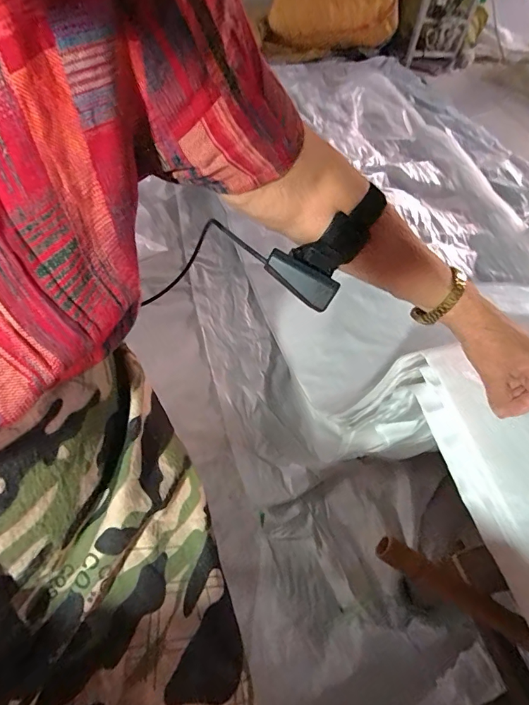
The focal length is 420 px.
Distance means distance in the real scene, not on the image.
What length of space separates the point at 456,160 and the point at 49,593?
173.2 cm

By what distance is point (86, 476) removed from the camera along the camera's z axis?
10.77 inches

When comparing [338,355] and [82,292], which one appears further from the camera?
[338,355]

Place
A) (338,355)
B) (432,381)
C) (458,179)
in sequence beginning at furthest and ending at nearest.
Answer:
(458,179) → (338,355) → (432,381)

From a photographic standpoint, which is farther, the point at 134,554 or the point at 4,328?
the point at 134,554

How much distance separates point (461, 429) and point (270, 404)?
526 millimetres

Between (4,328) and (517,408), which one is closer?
(4,328)

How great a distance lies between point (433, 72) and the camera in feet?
6.948

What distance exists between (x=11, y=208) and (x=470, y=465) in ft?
1.492

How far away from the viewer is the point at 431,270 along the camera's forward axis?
1.189 ft

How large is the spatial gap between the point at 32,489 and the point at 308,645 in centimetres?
60.8

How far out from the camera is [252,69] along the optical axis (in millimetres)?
233

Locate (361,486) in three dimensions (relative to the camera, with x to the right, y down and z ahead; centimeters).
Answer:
(18.9, 26.1, 82.3)

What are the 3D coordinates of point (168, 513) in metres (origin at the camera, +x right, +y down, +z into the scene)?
(-0.075, 0.126, 0.327)

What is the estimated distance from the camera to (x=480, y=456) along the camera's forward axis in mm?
431

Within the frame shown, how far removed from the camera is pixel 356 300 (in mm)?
1121

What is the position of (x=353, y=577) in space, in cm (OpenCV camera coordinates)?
(15.4, 38.9, 72.9)

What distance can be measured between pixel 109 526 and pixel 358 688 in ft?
1.862

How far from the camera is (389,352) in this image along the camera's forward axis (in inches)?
39.68

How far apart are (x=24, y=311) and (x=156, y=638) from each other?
23.0 cm

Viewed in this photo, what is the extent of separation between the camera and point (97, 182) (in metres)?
0.203

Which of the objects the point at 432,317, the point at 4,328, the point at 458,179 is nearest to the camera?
the point at 4,328

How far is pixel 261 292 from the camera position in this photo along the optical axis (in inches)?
43.54
